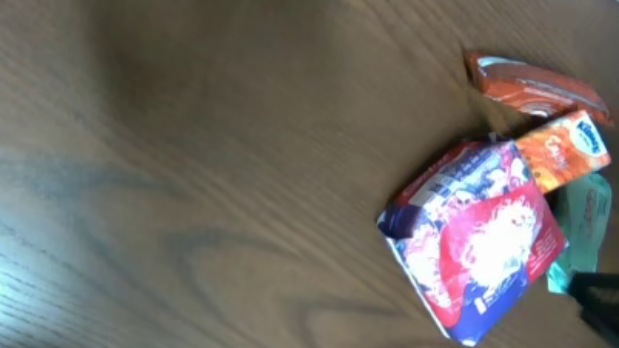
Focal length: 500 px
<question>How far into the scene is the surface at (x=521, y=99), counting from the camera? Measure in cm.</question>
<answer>44.9 centimetres</answer>
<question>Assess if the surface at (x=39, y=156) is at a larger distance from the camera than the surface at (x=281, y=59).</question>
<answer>No</answer>
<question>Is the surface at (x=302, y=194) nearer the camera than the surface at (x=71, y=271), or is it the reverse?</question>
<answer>The surface at (x=71, y=271)</answer>
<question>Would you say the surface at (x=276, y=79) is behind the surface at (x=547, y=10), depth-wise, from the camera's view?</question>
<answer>No</answer>
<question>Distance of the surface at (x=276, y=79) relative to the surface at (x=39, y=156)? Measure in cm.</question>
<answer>17.1 centimetres</answer>
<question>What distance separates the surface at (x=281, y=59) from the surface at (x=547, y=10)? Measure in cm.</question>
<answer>27.5 centimetres</answer>
